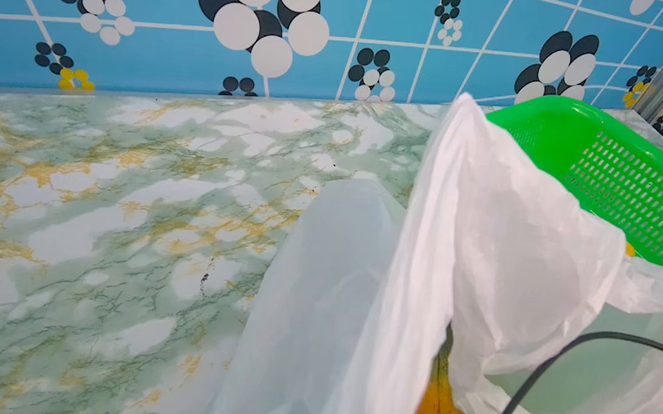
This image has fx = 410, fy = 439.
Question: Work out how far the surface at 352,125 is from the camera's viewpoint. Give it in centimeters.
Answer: The surface at 352,125 sits about 54.3 cm away.

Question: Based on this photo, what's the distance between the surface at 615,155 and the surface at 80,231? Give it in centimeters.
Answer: Approximately 57.7 cm.

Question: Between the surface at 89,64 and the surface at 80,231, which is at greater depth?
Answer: Looks like the surface at 89,64.

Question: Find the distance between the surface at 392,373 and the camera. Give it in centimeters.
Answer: Approximately 6.7 cm.

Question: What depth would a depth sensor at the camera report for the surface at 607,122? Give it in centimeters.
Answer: 48.6 cm from the camera.

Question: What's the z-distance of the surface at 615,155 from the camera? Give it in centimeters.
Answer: 48.5 cm, roughly.

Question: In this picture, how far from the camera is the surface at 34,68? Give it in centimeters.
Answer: Looks like 48.1 cm.

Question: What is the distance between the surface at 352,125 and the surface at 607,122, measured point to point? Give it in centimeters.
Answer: 30.7 cm or so.

